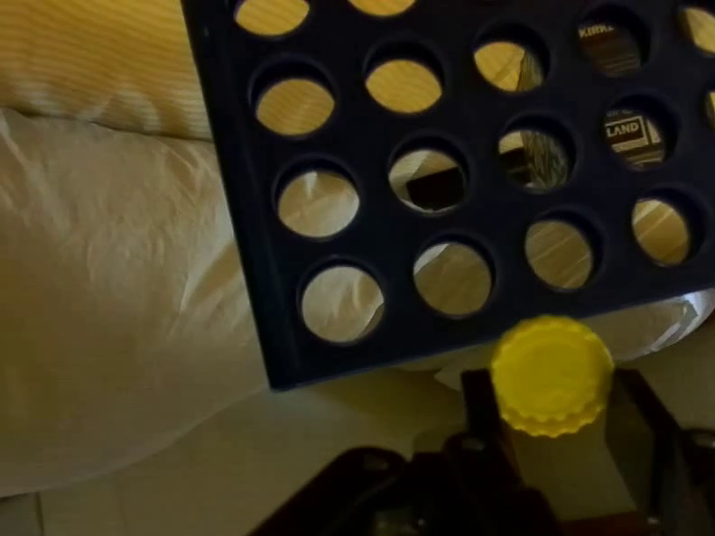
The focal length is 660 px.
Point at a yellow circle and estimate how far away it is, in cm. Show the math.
Pixel: (552, 374)
Edge pixels: (539, 316), (568, 433)
Size in the image = sqrt((568 - 539)^2 + (433 - 316)^2) = 121 px
Physical size: about 3.0 cm
Depth = focal length * physical size / size in the image = 660 * 3.0 / 121 = 16.4 cm
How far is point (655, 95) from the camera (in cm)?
20.7
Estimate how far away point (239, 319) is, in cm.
49.4
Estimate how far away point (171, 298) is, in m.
0.450
